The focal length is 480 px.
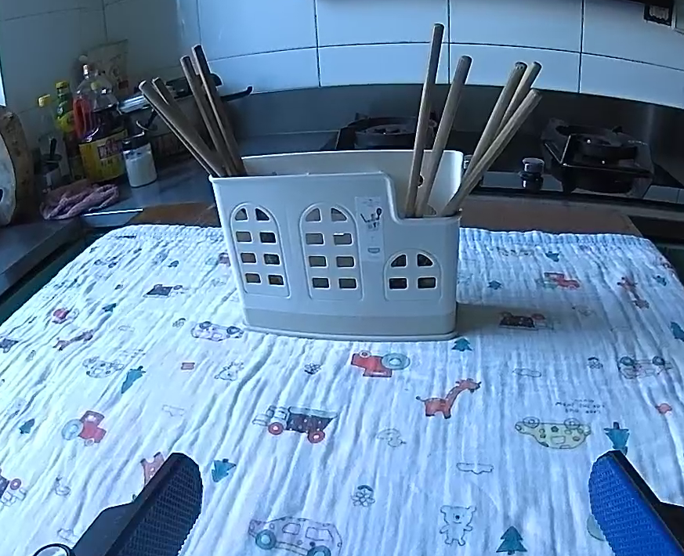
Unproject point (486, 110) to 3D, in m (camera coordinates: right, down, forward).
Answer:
(0.341, -0.412, 1.086)

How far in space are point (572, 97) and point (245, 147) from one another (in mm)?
801

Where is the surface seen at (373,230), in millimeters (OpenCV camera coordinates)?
(22, -34, 349)

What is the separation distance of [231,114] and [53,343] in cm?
93.9

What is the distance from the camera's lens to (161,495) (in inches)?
3.26

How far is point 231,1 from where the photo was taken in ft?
3.61

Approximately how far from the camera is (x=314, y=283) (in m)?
0.38

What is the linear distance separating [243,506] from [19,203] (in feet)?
3.01

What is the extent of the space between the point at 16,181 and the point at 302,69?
2.415 ft

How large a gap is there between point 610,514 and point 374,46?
3.909ft

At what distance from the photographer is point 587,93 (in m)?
1.02

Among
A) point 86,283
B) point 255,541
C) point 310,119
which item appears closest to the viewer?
point 255,541

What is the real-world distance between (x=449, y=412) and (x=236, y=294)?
0.26 meters

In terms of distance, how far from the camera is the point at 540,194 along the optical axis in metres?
0.73

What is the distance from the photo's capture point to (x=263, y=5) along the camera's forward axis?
109.2cm

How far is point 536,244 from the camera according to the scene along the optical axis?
0.53 metres

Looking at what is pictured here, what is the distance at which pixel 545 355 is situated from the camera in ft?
1.17

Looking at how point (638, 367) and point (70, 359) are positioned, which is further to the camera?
point (70, 359)

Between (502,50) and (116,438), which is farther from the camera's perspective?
(502,50)

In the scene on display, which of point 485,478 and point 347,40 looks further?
point 347,40

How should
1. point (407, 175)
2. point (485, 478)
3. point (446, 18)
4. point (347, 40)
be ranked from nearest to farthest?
point (485, 478), point (407, 175), point (446, 18), point (347, 40)

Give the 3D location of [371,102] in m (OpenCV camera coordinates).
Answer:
(0.066, -0.435, 1.144)

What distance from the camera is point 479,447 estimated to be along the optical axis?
0.916 feet
